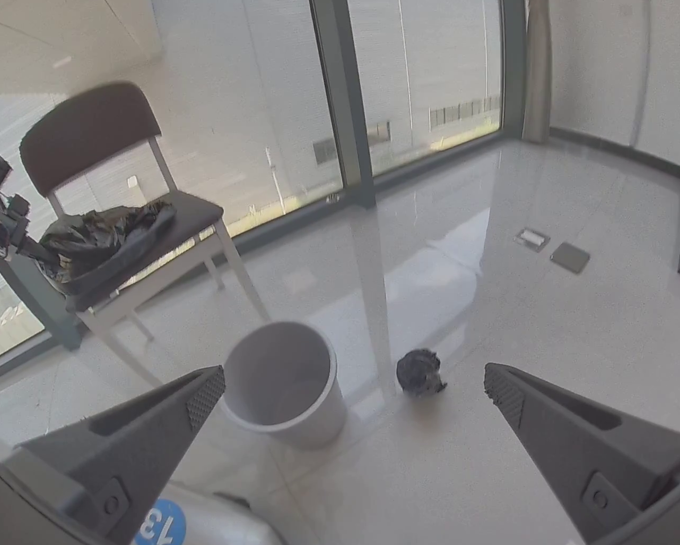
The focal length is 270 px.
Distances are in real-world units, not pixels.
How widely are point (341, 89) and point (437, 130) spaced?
0.823 m

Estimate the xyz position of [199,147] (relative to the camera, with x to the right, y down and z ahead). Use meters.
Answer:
(-0.556, -0.472, 0.931)

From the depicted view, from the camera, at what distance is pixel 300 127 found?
42.97 inches

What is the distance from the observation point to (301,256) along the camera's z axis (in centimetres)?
109.4

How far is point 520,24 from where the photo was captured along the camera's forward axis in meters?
1.171

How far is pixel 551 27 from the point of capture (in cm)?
115.8

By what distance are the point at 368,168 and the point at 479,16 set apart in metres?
1.388

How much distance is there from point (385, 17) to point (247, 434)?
5.571 ft

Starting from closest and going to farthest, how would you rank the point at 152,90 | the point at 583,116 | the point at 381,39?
the point at 152,90 < the point at 381,39 < the point at 583,116

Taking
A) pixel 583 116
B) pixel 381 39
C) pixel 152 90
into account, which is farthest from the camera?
pixel 583 116

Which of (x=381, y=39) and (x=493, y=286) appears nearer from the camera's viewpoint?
(x=493, y=286)

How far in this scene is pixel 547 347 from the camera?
0.619m

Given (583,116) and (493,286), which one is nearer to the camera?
(493,286)

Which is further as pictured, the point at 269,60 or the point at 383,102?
the point at 383,102

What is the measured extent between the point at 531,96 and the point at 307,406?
2300 mm

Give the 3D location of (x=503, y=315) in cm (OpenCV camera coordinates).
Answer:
(47.5, 13.7, 72.7)

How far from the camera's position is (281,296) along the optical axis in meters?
0.950

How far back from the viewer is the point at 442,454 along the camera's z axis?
0.520m

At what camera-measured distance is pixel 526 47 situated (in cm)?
126.0

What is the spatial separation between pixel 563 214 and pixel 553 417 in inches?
53.90

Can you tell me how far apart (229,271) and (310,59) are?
96.3cm

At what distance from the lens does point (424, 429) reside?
0.570m

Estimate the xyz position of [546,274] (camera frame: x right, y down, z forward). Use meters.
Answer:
(0.698, 0.027, 0.790)
